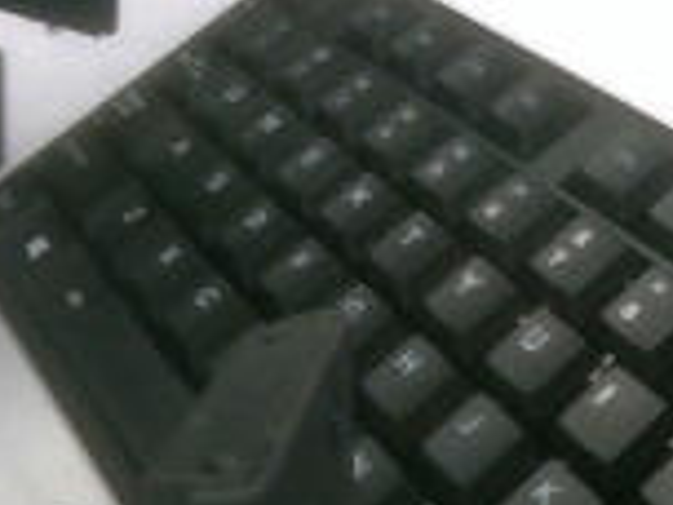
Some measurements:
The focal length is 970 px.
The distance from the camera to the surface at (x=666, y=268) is 17 centimeters.
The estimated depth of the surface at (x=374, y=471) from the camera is 16 centimeters.
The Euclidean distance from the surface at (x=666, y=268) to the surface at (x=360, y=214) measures 7 centimeters.
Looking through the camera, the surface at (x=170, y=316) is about 21 centimeters away.
